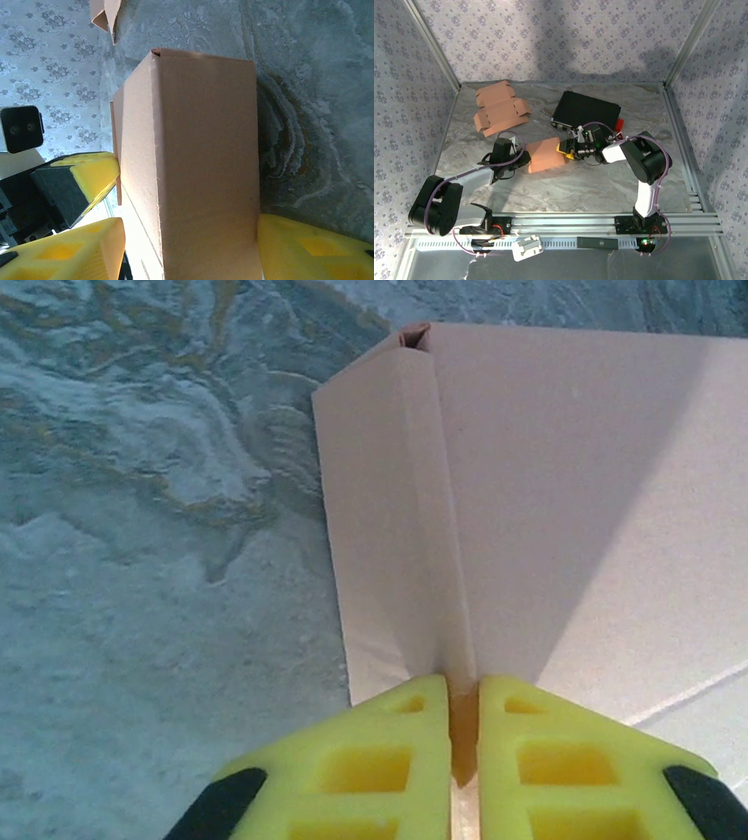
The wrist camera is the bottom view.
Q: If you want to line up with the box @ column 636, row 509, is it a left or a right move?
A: right
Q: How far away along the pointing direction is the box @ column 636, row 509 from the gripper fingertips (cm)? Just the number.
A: 3.4
